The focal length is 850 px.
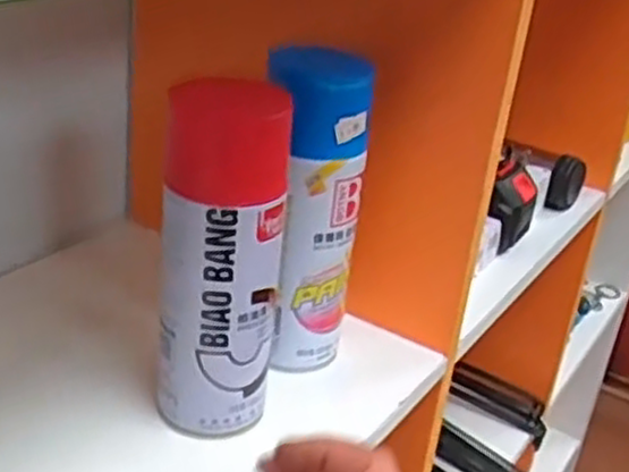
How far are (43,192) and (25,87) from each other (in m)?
0.08

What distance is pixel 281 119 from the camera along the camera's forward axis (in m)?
0.43

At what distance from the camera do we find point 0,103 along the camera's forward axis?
0.62m

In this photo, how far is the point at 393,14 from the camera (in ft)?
1.79

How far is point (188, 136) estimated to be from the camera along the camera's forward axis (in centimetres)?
42.8

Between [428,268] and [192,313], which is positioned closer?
[192,313]

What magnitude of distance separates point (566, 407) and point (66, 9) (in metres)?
1.16

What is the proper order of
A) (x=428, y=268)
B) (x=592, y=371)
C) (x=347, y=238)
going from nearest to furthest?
(x=347, y=238), (x=428, y=268), (x=592, y=371)

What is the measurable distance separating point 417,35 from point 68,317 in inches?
11.88

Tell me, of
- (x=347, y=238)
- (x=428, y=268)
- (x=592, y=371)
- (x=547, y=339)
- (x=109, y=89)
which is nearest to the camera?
(x=347, y=238)

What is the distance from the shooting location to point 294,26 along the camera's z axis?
1.956 feet

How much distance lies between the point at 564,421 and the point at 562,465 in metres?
0.09

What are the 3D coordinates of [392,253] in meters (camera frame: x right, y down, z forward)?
(0.055, 0.012, 0.598)

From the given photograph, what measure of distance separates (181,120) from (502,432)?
69.0 centimetres

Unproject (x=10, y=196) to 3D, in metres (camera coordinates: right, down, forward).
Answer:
(-0.232, -0.030, 0.649)

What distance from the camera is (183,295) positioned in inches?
17.84

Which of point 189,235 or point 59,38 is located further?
point 59,38

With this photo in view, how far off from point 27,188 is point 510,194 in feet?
1.29

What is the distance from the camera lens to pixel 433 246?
57.8 centimetres

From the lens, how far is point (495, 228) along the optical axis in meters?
0.72

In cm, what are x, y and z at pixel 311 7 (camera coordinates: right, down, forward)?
(-0.2, -15.6, 58.3)

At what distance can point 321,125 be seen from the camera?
1.583 feet

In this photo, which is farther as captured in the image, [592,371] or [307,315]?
[592,371]
